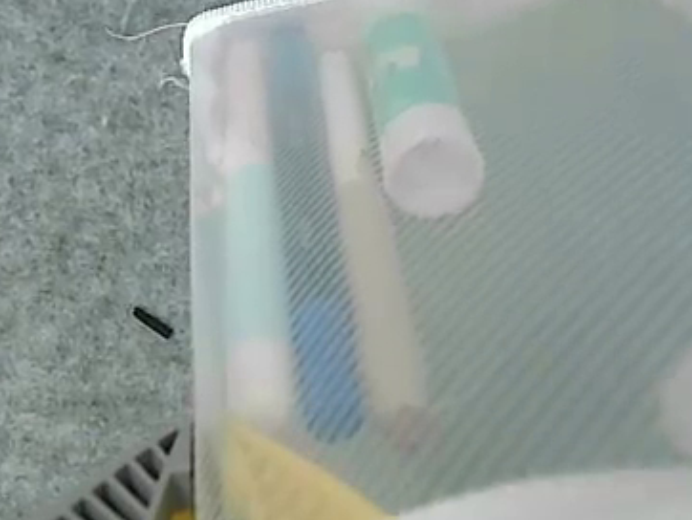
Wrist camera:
**What's the distance from my viewpoint to the surface at (155, 498)? Tell me briefly.**
Roughly 0.11 meters.

**Say the depth of the surface at (633, 113). Tell me briefly.**
It's 0.20 meters away.

**How far into the scene is the surface at (228, 341), counting from the camera? Tell me briefly.**
The camera is 0.16 meters from the surface at (228, 341).

**Which one is farther, camera-wise: the surface at (16, 142) or the surface at (281, 224)? Tell me briefly.**
The surface at (16, 142) is deeper.

**As seen in the photo, which lies farther from the camera: the surface at (155, 450) or the surface at (367, 113)? Tell me briefly.**
Farther: the surface at (367, 113)

